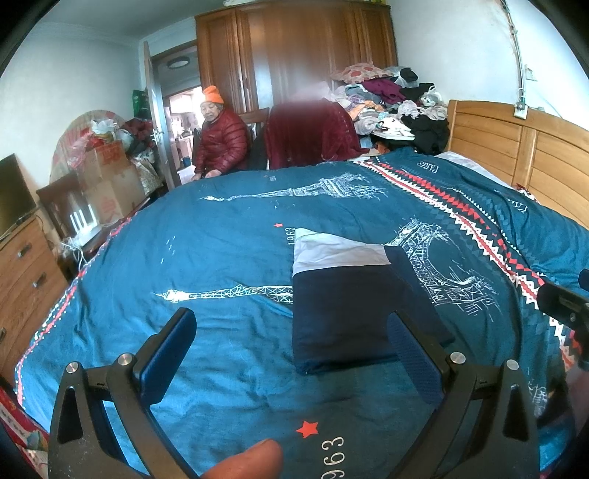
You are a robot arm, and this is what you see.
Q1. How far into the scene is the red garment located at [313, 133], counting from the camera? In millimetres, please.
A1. about 1409 mm

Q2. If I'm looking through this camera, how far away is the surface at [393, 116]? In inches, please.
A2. about 52.7 in

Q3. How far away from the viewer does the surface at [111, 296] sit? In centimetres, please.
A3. about 42.5 cm

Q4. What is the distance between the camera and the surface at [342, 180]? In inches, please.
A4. about 40.0 in

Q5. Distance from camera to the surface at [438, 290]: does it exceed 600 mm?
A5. no

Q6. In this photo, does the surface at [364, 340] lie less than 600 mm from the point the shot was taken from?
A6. yes

